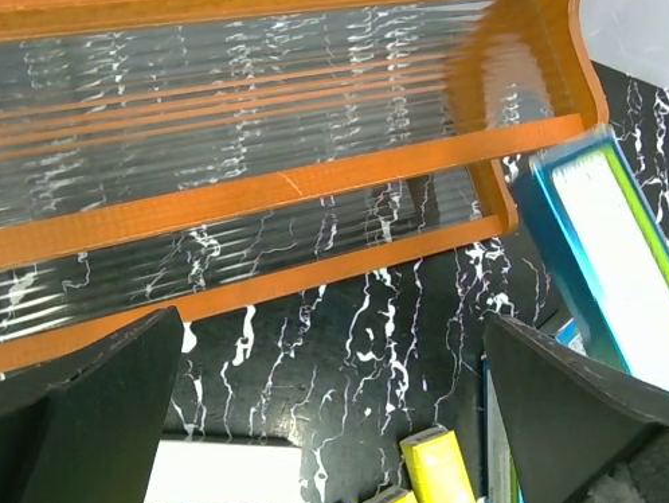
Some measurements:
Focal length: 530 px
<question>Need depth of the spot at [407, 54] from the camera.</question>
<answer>53.2 cm</answer>
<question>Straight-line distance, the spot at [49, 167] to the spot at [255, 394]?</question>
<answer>25.1 cm</answer>
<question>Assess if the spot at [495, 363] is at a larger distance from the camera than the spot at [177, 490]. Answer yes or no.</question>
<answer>no</answer>
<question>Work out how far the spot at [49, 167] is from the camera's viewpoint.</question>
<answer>42.8 cm</answer>
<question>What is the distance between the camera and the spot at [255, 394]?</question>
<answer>43.7 cm</answer>
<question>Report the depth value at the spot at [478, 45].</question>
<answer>47.1 cm</answer>
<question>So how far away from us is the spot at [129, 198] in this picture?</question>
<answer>44.1 cm</answer>
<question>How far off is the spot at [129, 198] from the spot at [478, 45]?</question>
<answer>33.5 cm</answer>
